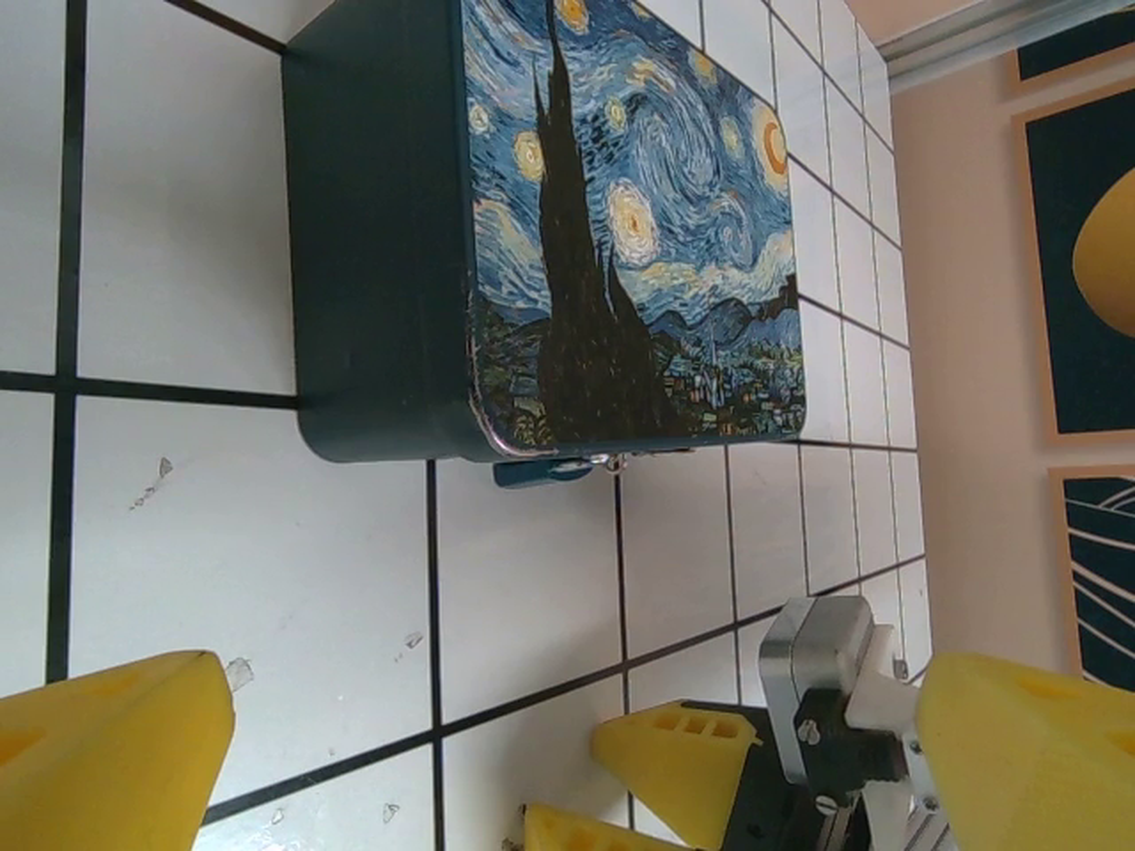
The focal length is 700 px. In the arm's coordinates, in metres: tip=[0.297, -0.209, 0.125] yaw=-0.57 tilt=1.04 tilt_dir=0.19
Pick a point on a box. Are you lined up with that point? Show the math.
Box: at (531, 213)
Where the gripper would land, going straight down: (194, 626)
Gap right in the picture ≈ 0.031 m
Gap up in the picture ≈ 0.092 m
Picture right, in the arm's axes = (cos(yaw), sin(yaw)) = (cos(-0.57), sin(-0.57)) = (0.842, -0.540)
Picture up, in the arm's axes = (-sin(yaw), cos(yaw)) = (0.540, 0.842)
Move = gap right * picture right + gap up * picture up = 0.031 * (0.842, -0.540) + 0.092 * (0.540, 0.842) = (0.076, 0.061) m
Goal = tip + move = (0.297, -0.209) + (0.076, 0.061) = (0.373, -0.148) m
Distance to move = sqrt(0.076^2 + 0.061^2) = 0.097 m
Lined up (within 0.02 m)? 0.097 >= 0.02, so no
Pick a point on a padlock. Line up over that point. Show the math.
Padlock: at (564, 472)
Where the gripper would land, going straight down: (194, 626)
Gap right in the picture ≈ 0.103 m
Gap up in the picture ≈ 0.045 m
Picture right, in the arm's axes = (cos(yaw), sin(yaw)) = (cos(-0.57), sin(-0.57)) = (0.842, -0.540)
Picture up, in the arm's axes = (-sin(yaw), cos(yaw)) = (0.540, 0.842)
Move = gap right * picture right + gap up * picture up = 0.103 * (0.842, -0.540) + 0.045 * (0.540, 0.842) = (0.111, -0.018) m
Goal = tip + move = (0.297, -0.209) + (0.111, -0.018) = (0.408, -0.227) m
Distance to move = sqrt(0.111^2 + (-0.018)^2) = 0.112 m
Lined up already (within 0.02 m)? 0.112 >= 0.02, so no
